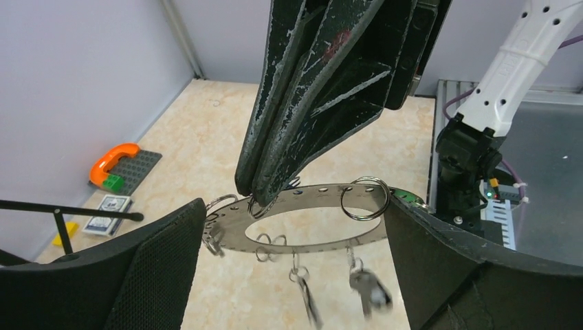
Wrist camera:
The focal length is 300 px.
- What distance is the spot at (284,168) from the camera at?
(1) 10.9 centimeters
(2) 21.5 centimeters
- (1)
- what depth is the spot at (469,152) at
(1) 65.9 centimeters
(2) 42.9 centimeters
(3) 27.9 centimeters
(4) 101.3 centimeters
- (2)
- From where this photo was taken, how far away is the spot at (397,230)?
(1) 24.3 centimeters
(2) 90.5 centimeters
(3) 46.9 centimeters
(4) 12.6 centimeters
- (4)
- Could you estimate how far the spot at (47,244) is from the camera?
(1) 60.7 centimeters
(2) 131.1 centimeters
- (1)
- Which is closer: the spot at (500,290), the spot at (440,314)?
(1) the spot at (440,314)
(2) the spot at (500,290)
- (2)
- The spot at (404,269) is how far from the camera?
(1) 7.9 centimeters
(2) 11.8 centimeters
(3) 17.6 centimeters
(4) 5.3 centimeters
- (2)
